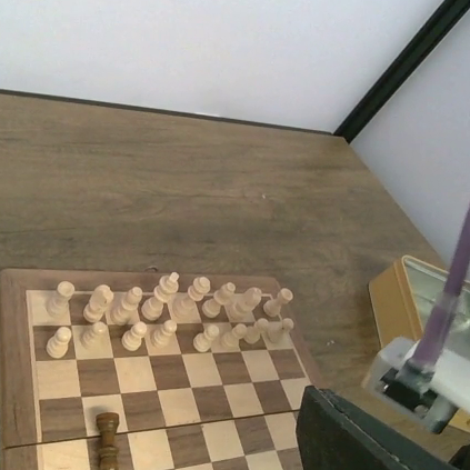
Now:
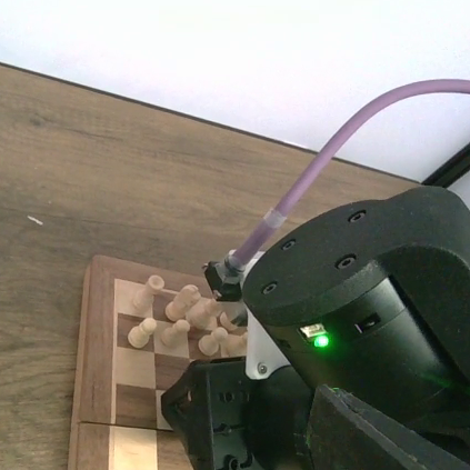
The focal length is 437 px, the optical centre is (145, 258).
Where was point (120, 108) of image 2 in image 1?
[16, 105]
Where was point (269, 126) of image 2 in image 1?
[177, 100]
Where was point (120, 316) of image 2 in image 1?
[36, 328]
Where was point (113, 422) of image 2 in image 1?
[40, 441]
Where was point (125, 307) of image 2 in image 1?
[40, 318]
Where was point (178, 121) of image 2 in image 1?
[81, 110]
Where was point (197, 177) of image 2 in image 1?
[106, 165]
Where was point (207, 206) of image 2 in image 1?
[120, 194]
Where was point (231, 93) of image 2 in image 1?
[132, 73]
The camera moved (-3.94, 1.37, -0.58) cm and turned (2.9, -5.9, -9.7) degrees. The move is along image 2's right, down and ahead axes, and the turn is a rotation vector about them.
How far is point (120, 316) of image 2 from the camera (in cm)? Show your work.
In image 1: (36, 328)
Lens distortion: small
With the camera's turn undone = (36, 328) rotated by (-2.9, 5.9, 9.7) degrees = (70, 334)
Shift in x = 70 - 120 = -50 px
Pixels from centre = 70 - 145 = -75 px
Depth = (focal length × move right - pixels from centre × move ahead) / shift = (437 × (-3.94) - (-75) × (-0.58)) / (-50) = (-1721.78 - 43.5) / (-50) = -1765.28 / (-50) = 35.3 cm
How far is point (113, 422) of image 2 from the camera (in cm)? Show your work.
In image 1: (40, 441)
Lens distortion: small
With the camera's turn undone = (40, 441) rotated by (-2.9, 5.9, 9.7) degrees = (54, 446)
Shift in x = 54 - 113 = -59 px
Pixels from centre = 54 - 145 = -91 px
Depth = (focal length × move right - pixels from centre × move ahead) / shift = (437 × (-3.94) - (-91) × (-0.58)) / (-59) = (-1721.78 - 52.78) / (-59) = -1774.56 / (-59) = 30.1 cm
